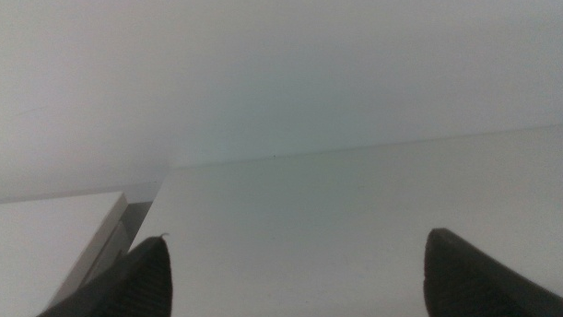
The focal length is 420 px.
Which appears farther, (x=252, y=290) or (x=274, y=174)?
(x=274, y=174)

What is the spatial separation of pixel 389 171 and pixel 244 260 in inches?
9.74

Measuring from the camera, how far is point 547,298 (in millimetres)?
80

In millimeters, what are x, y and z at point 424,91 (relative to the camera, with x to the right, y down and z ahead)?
(211, -99, 618)

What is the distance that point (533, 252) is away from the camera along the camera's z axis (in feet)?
1.351

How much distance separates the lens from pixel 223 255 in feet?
1.529

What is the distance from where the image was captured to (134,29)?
1.878 feet

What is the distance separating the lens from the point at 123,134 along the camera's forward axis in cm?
64.5

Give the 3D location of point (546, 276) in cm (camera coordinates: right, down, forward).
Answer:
(24.3, 10.8, 38.2)

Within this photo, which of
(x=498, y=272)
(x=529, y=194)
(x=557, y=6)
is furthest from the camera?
(x=557, y=6)

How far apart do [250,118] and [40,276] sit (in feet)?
1.105

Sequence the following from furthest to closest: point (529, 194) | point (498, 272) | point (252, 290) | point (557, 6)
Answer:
point (557, 6) > point (529, 194) > point (252, 290) > point (498, 272)

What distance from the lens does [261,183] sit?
59.8 centimetres

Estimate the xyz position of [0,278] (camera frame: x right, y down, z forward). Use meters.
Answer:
(-0.318, 0.136, 0.475)

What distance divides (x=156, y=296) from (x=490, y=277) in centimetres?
7.9

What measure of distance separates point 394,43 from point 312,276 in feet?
1.140

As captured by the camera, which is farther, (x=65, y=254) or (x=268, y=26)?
(x=268, y=26)

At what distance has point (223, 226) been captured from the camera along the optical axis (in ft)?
1.693

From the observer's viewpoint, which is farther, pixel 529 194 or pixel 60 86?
pixel 60 86

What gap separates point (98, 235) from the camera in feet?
1.763

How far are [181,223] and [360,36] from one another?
34.8cm

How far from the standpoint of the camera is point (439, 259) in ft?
0.352

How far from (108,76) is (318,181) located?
1.102 ft
